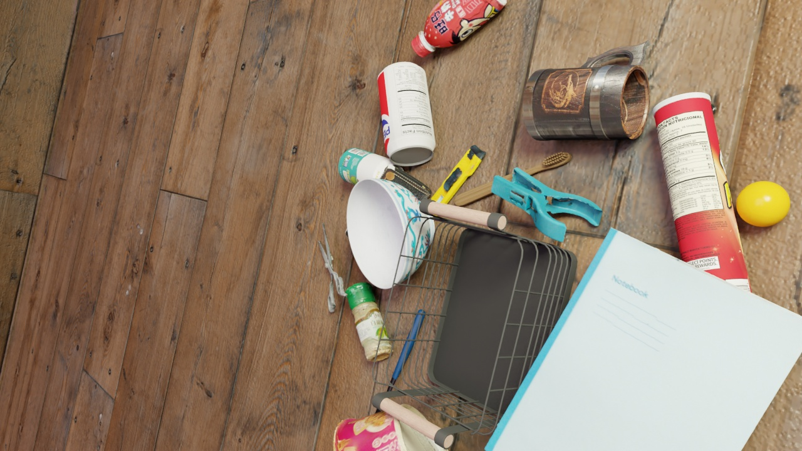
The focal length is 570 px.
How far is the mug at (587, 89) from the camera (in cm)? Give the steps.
Edges: (523, 93), (649, 92)
Actual size ≈ 13.6 cm
Size in the image = sqrt((649 - 523)^2 + (93 - 92)^2) = 126 px
Depth = focal length * actual size / size in the image = 570 * 13.6 / 126 = 61.5 cm
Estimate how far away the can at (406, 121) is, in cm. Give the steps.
Edges: (398, 61), (413, 166)
Actual size ≈ 14.9 cm
Size in the image = sqrt((413 - 398)^2 + (166 - 61)^2) = 106 px
Depth = focal length * actual size / size in the image = 570 * 14.9 / 106 = 80.1 cm
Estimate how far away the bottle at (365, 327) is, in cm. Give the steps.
Edges: (355, 283), (381, 360)
Actual size ≈ 11.6 cm
Size in the image = sqrt((381 - 355)^2 + (360 - 283)^2) = 81 px
Depth = focal length * actual size / size in the image = 570 * 11.6 / 81 = 81.6 cm
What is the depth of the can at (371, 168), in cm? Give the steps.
Edges: (339, 174), (394, 165)
Actual size ≈ 8.3 cm
Size in the image = sqrt((394 - 339)^2 + (174 - 165)^2) = 56 px
Depth = focal length * actual size / size in the image = 570 * 8.3 / 56 = 84.5 cm
